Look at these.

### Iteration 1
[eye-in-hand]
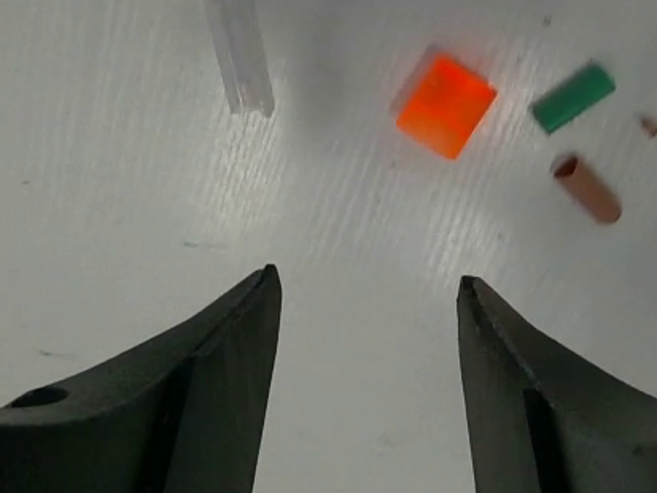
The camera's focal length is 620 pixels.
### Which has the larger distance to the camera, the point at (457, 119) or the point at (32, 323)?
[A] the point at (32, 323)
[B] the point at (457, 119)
[A]


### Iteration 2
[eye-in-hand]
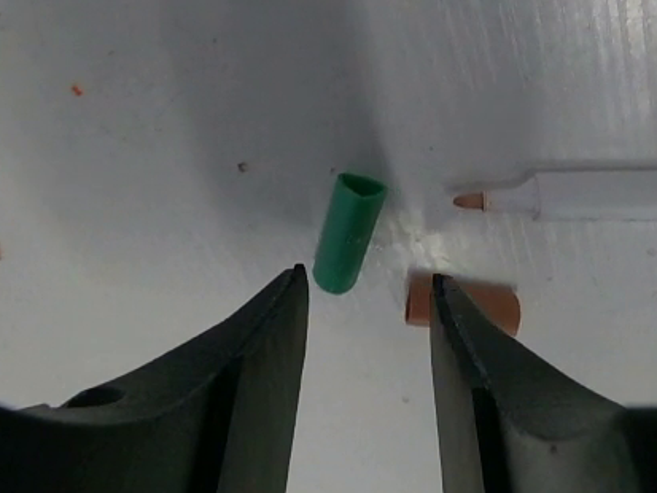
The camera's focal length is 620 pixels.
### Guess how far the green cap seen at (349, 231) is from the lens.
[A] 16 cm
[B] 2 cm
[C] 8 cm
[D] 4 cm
[A]

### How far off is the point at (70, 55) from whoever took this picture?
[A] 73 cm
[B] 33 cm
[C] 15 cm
[C]


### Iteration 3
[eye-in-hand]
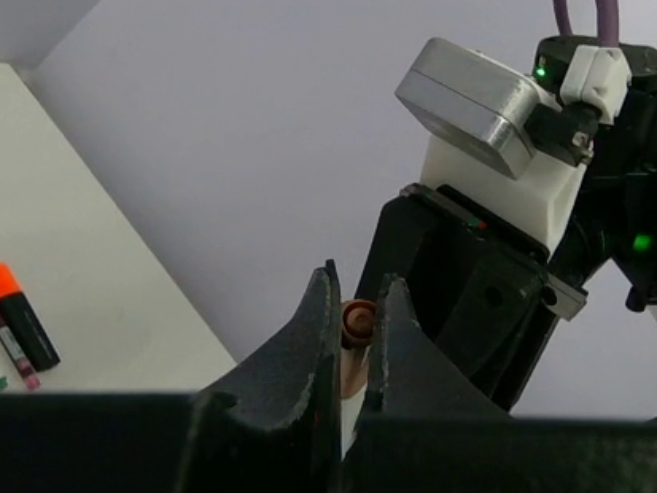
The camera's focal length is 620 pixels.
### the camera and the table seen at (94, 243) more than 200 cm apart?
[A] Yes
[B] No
[B]

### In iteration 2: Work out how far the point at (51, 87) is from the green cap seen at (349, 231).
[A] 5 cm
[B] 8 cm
[B]

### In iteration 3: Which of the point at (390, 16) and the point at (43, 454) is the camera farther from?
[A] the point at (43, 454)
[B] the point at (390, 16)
[B]

